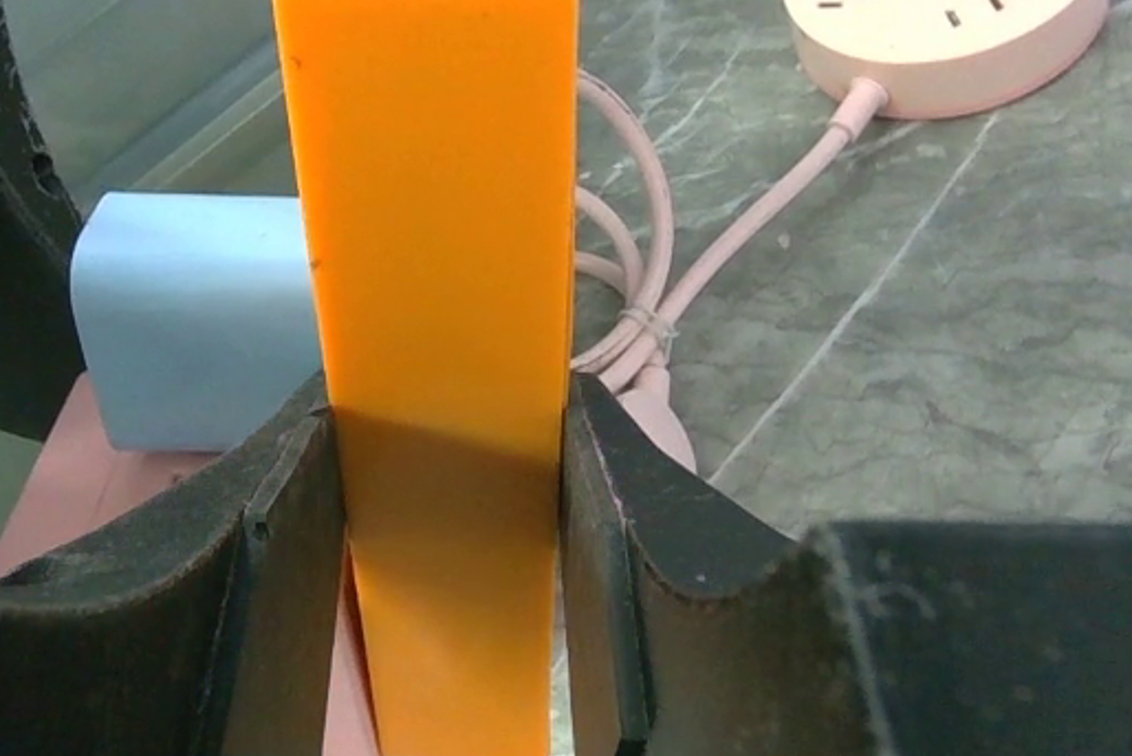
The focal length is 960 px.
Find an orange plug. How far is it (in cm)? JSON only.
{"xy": [430, 146], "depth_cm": 10.4}
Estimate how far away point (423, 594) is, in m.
0.14
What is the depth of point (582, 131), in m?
0.38
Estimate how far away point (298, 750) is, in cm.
11.0
